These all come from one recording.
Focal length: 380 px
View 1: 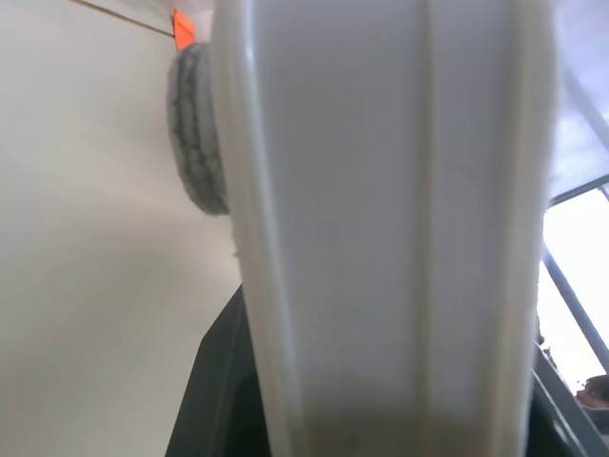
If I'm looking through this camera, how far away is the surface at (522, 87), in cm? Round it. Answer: 5
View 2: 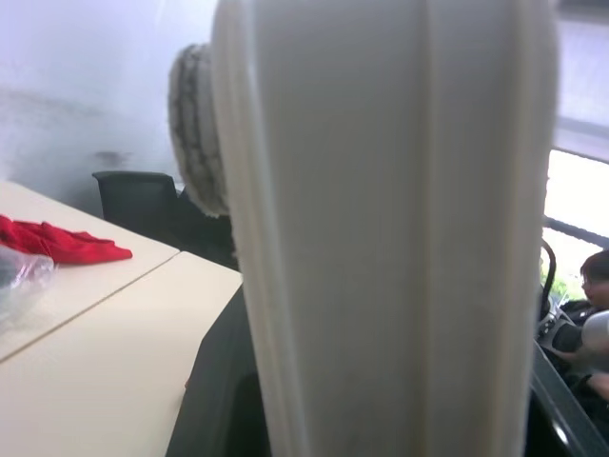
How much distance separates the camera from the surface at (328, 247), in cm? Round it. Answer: 6
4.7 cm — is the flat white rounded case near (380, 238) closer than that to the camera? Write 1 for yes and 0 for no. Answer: 0
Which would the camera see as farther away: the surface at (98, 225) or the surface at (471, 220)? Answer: surface at (98, 225)
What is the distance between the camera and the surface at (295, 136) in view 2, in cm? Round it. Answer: 6
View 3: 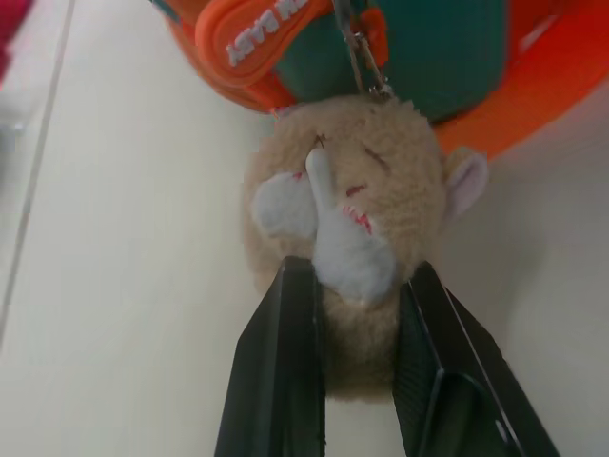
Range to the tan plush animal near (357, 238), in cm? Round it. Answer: 8
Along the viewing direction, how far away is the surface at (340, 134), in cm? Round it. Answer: 9
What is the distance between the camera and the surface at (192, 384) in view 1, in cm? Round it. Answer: 6
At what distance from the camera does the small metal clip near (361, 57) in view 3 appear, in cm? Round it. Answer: 9
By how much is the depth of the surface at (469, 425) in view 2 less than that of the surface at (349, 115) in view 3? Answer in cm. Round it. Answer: 2
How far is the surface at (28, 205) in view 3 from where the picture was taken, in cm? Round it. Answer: 25
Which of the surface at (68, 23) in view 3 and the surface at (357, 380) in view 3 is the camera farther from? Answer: surface at (68, 23) in view 3
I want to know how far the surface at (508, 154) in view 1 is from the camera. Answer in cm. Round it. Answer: 5
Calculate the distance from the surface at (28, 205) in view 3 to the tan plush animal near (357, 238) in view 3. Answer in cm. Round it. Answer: 26
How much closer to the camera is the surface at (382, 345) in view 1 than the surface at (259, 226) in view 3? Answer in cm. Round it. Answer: 3
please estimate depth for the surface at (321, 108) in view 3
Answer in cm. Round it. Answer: 9
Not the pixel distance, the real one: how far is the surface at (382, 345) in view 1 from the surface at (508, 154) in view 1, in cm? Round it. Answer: 3
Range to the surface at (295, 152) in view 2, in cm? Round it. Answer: 6
